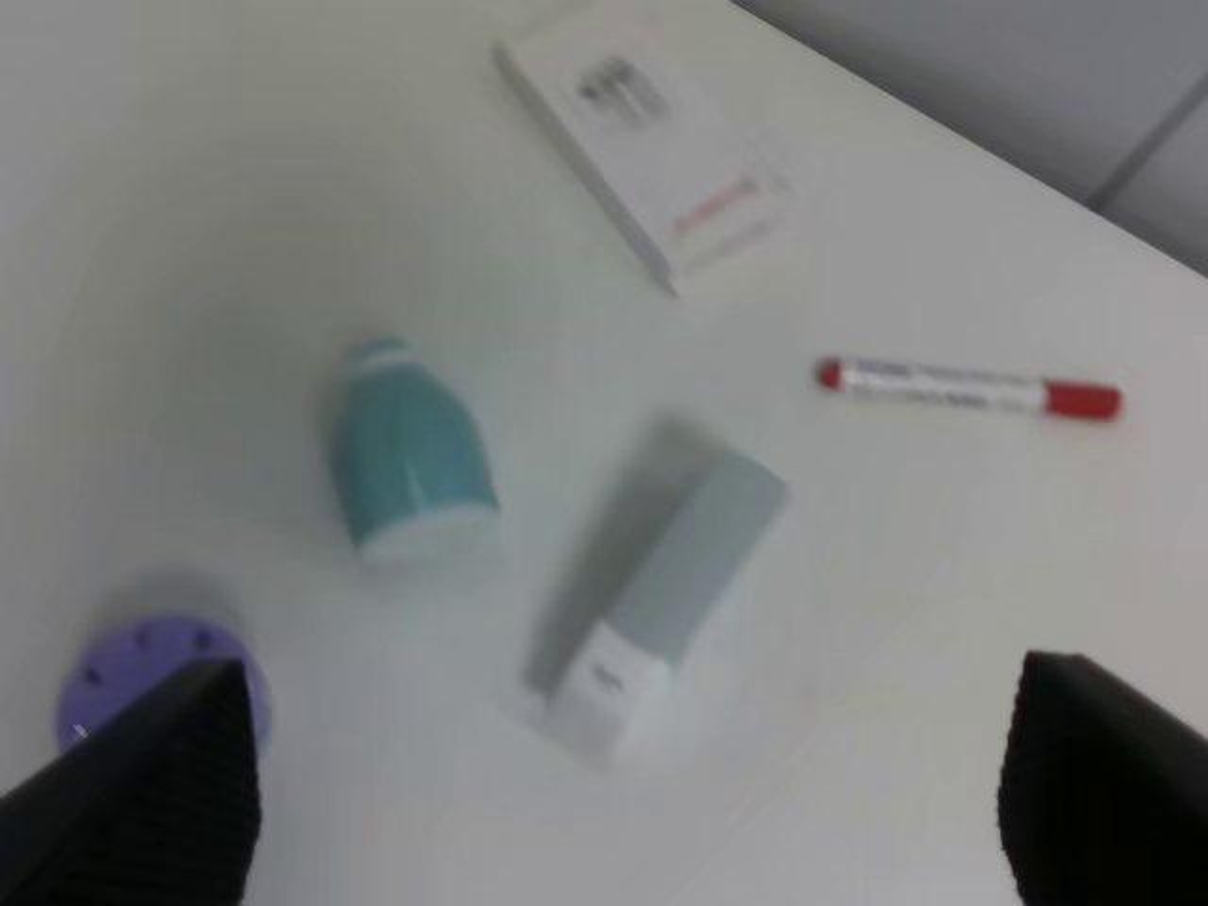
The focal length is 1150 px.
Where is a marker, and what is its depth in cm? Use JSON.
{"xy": [871, 378], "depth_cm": 56.0}
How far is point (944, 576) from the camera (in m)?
0.540
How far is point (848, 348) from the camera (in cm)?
57.4
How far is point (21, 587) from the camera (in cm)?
50.4
